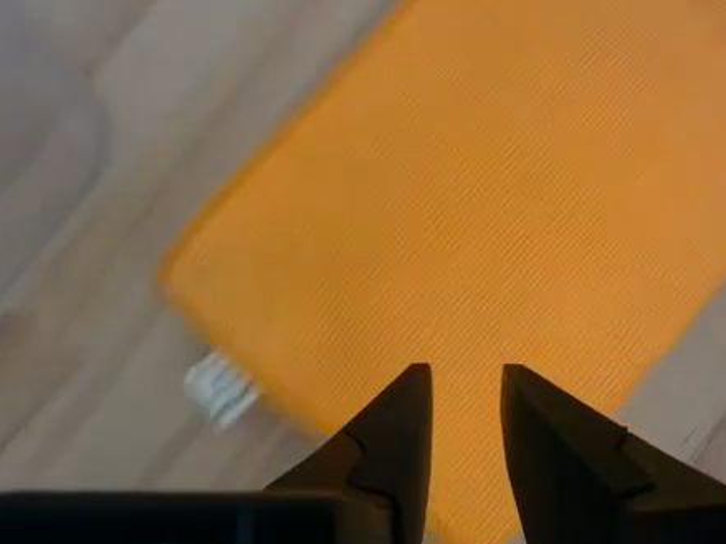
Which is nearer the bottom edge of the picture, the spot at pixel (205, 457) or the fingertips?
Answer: The spot at pixel (205, 457).
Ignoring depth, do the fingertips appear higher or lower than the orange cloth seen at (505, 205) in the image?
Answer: Lower.
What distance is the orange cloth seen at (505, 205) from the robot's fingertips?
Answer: Around 9.9 centimetres.
